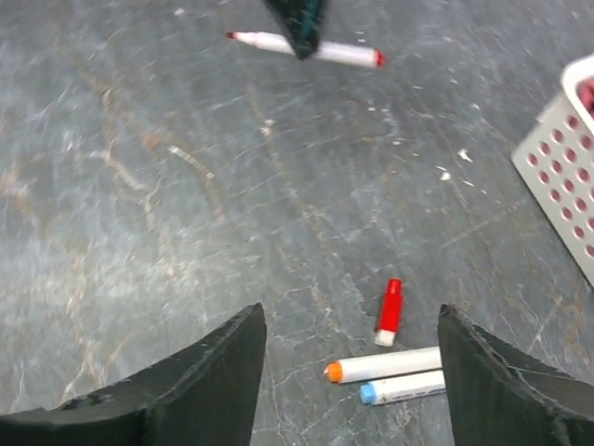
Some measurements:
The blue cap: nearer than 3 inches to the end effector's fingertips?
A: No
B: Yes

A: No

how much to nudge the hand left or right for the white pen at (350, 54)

Left by 0.1 inches.

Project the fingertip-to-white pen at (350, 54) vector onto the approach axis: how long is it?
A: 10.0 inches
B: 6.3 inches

A: 10.0 inches

